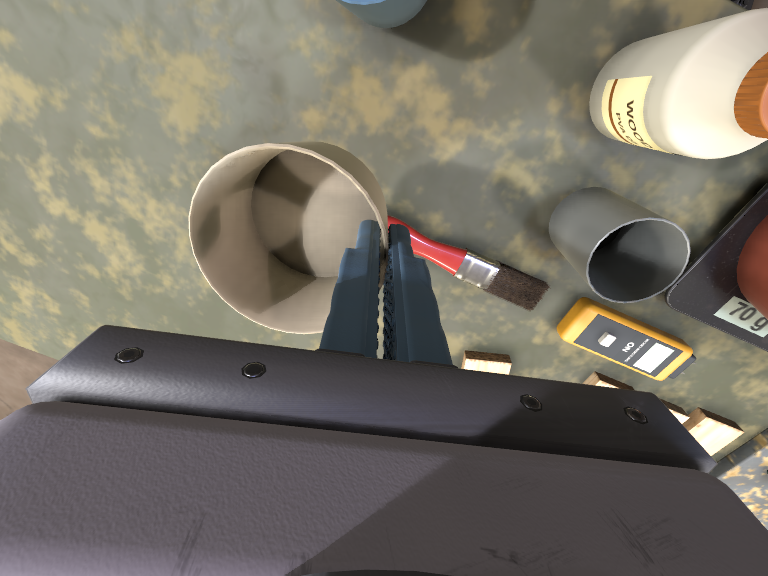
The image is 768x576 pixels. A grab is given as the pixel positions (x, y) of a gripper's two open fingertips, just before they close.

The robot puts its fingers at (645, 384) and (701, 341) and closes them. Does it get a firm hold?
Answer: No

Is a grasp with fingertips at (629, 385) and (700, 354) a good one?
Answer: No

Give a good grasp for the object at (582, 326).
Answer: [[601, 359], [647, 311]]

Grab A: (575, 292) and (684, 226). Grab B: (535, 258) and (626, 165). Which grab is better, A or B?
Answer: A

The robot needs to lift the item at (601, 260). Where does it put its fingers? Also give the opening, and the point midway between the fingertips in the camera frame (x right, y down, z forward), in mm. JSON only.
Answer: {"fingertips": [[572, 286], [669, 201]], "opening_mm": 90, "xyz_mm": [187, -33, 283]}

